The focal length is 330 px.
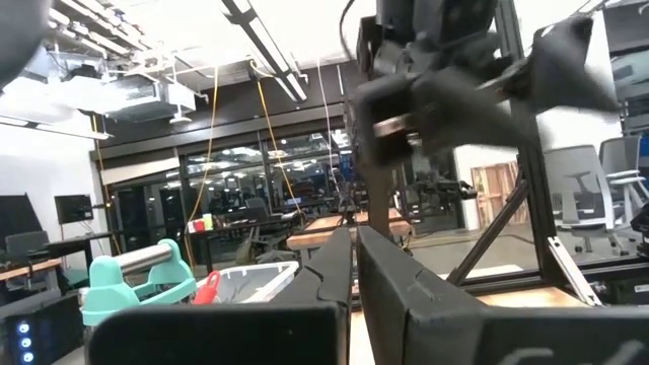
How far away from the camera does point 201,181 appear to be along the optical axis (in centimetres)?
523.6

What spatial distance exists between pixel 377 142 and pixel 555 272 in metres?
0.733

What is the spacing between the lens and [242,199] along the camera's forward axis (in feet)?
17.015

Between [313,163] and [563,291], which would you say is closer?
[563,291]

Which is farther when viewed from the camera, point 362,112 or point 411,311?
point 362,112

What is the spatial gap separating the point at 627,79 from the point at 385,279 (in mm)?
5640

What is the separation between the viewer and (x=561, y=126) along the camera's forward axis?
3.617 metres

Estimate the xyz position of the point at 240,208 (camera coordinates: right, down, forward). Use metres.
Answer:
(-1.351, 0.353, 5.172)

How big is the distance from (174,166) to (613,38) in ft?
20.853

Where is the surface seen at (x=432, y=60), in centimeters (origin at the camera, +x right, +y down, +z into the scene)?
(8.0, -9.4, 24.6)

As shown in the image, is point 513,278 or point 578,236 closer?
point 513,278

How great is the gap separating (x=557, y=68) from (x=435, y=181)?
2.300 m

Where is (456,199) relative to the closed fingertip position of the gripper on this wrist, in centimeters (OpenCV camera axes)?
(87.3, 7.1, 211.3)

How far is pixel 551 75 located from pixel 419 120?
88mm

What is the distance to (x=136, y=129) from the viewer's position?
5.355m

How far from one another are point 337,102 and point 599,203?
3606 mm

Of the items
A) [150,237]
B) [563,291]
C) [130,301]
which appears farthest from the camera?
[150,237]

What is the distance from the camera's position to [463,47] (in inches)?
9.25

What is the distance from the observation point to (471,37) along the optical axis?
234 millimetres

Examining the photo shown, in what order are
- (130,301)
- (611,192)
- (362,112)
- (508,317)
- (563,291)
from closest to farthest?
(508,317) < (362,112) < (130,301) < (563,291) < (611,192)

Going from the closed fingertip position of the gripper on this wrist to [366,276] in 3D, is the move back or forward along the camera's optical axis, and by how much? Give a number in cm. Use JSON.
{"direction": "back", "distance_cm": 2.2}

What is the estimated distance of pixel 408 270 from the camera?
0.243ft

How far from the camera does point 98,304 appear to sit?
1.159 feet

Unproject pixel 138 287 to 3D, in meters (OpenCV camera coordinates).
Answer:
(-0.256, 0.138, 0.442)

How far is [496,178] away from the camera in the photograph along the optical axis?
4.680m

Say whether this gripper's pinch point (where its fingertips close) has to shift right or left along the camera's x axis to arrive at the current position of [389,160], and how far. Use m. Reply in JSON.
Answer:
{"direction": "right", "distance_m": 0.035}

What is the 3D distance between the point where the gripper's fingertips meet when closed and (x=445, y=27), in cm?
19.4
